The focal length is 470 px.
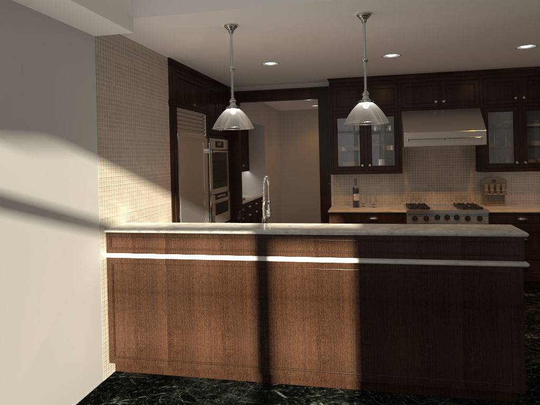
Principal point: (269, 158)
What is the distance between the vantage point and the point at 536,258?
5.31m

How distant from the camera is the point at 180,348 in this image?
3.33m

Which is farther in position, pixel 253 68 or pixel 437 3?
pixel 253 68

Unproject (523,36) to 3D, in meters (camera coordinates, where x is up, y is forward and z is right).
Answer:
(1.07, 4.07, 2.22)

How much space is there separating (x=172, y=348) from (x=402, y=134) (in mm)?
3822

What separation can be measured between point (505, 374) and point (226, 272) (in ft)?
6.19

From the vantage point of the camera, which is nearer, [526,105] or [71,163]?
[71,163]

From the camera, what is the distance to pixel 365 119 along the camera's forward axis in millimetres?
3169

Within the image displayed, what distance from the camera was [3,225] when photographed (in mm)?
2477

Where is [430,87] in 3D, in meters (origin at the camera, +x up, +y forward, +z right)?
(0.89, 5.84, 2.01)

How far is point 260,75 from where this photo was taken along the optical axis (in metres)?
5.69

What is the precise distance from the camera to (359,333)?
121 inches

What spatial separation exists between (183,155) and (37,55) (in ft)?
7.43

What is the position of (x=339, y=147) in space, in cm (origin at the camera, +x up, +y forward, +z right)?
(14, 607, 90)

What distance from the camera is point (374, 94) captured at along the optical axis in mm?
5978

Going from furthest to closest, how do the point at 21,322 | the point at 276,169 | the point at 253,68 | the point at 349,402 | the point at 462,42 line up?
the point at 276,169 > the point at 253,68 > the point at 462,42 > the point at 349,402 > the point at 21,322

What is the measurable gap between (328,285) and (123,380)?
5.42ft

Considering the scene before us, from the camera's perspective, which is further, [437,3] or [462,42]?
[462,42]

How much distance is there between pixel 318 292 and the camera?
313 cm

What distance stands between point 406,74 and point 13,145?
4658 mm

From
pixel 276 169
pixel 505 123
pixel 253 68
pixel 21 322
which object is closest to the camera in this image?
pixel 21 322

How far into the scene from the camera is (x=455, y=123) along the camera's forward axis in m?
5.58

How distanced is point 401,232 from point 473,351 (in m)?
0.86
